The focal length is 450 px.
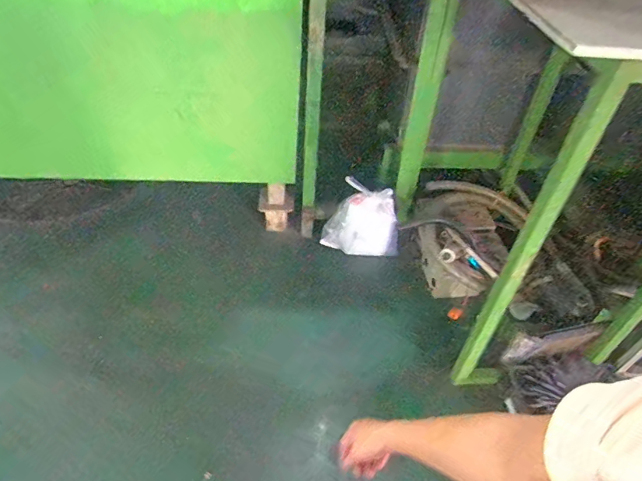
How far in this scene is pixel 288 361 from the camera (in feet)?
6.632

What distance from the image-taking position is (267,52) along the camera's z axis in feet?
4.846

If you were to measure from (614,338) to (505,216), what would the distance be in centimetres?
71.1

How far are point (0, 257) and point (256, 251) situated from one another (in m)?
1.021

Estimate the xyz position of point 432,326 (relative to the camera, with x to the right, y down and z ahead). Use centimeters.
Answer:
(45.0, 35.0, 181.3)

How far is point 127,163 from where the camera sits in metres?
1.893

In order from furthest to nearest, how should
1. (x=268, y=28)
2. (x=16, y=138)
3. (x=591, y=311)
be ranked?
1. (x=16, y=138)
2. (x=591, y=311)
3. (x=268, y=28)

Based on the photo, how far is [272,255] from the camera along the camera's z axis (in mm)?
2083

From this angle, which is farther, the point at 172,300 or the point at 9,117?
the point at 172,300

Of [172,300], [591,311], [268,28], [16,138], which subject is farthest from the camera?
[172,300]

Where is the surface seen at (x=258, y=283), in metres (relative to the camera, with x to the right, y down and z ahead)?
(-0.291, 0.200, 2.090)

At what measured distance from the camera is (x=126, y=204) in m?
1.958

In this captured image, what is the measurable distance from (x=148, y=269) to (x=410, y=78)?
4.595 feet

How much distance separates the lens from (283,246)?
6.833ft

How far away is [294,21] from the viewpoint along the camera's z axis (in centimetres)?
141.8

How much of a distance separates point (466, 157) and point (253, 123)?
1065 millimetres

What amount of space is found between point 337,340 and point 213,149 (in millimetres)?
973

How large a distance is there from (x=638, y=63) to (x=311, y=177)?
4.206 feet

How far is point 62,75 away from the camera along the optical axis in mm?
1617

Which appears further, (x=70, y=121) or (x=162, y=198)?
(x=162, y=198)

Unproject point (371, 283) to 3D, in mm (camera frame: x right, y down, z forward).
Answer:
(223, 189, 1977)

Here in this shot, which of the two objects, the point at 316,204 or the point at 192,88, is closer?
the point at 192,88

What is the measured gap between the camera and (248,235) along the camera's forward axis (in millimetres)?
2071
